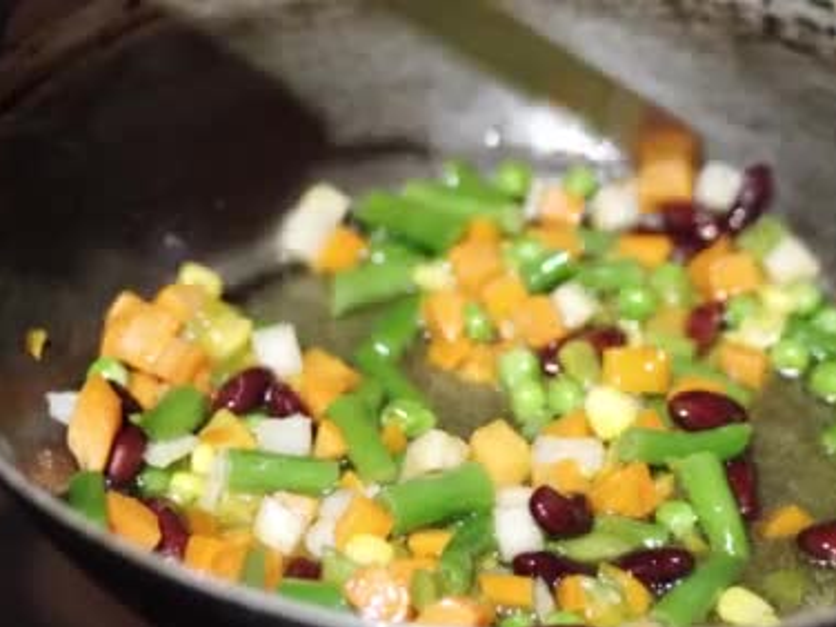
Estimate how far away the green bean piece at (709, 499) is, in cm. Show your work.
Edge pixels: (693, 454), (737, 558)
True size ≈ 2.3 cm
Size in the image = √((737 − 693)² + (558 − 454)²) = 113 px
Focal length ≈ 1430 px
Distance = focal length × true size / size in the image = 1430 × 2.3 / 113 = 29.1 cm
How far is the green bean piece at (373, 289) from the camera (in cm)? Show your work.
Edge pixels: (330, 297), (413, 271)
True size ≈ 2.1 cm
Size in the image = √((413 − 330)² + (297 − 271)²) = 87 px
Distance = focal length × true size / size in the image = 1430 × 2.1 / 87 = 34.5 cm
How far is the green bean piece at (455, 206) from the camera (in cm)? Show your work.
Edge pixels: (406, 184), (523, 221)
True size ≈ 3.0 cm
Size in the image = √((523 − 406)² + (221 − 184)²) = 123 px
Distance = focal length × true size / size in the image = 1430 × 3.0 / 123 = 34.9 cm
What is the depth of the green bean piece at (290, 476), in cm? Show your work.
Edge pixels: (227, 470), (340, 476)
True size ≈ 2.3 cm
Size in the image = √((340 − 227)² + (476 − 470)²) = 113 px
Distance = focal length × true size / size in the image = 1430 × 2.3 / 113 = 29.1 cm
